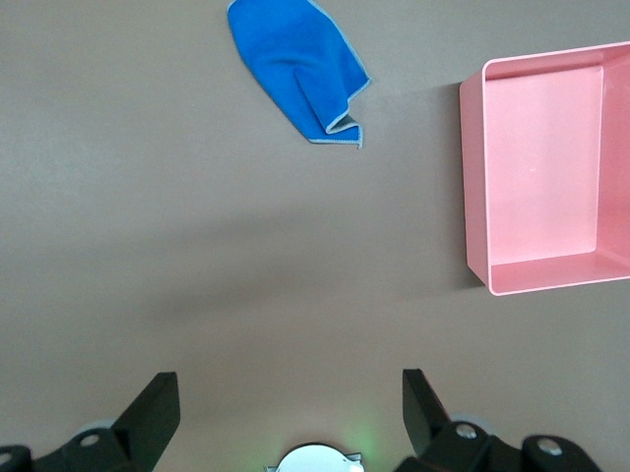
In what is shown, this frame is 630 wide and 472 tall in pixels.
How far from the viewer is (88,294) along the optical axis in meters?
0.642

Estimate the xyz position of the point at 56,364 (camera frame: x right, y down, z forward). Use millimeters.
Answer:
(-464, 226, 671)

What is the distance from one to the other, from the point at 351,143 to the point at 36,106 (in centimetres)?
48.2

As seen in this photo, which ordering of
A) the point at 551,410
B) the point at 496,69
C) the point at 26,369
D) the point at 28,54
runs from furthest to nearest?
the point at 551,410
the point at 26,369
the point at 28,54
the point at 496,69

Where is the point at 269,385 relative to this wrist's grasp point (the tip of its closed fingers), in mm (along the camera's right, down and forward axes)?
(-77, 210, 527)

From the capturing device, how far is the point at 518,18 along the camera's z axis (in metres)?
0.559

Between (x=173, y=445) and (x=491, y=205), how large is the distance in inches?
28.42

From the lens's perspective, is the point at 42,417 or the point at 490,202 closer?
the point at 490,202

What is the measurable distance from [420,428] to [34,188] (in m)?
0.693

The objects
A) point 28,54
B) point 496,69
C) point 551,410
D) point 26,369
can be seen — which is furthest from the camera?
point 551,410

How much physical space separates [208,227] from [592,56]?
0.610 m

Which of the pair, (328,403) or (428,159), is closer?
(428,159)

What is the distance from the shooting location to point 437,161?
23.80 inches

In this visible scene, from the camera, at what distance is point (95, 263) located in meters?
0.630

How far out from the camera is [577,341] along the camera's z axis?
68.4cm

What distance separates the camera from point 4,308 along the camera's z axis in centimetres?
64.5

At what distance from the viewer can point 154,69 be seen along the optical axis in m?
0.564

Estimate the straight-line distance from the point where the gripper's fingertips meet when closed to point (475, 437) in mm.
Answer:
83

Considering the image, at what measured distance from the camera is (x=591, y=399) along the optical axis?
0.712 meters

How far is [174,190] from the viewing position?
0.606 meters

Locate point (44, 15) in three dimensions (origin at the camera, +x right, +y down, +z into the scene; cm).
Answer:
(-39.2, -32.0, 54.4)

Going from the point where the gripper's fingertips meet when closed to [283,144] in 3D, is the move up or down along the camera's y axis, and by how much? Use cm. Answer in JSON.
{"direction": "up", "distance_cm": 20.6}

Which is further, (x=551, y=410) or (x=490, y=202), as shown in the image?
(x=551, y=410)

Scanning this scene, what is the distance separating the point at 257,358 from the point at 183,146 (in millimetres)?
382

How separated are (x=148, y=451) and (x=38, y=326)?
27.09 inches

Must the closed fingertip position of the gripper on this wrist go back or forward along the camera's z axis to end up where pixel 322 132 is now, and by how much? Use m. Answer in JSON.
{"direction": "forward", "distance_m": 0.416}

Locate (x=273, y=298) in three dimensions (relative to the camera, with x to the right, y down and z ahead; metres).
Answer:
(-0.075, 0.104, 0.651)
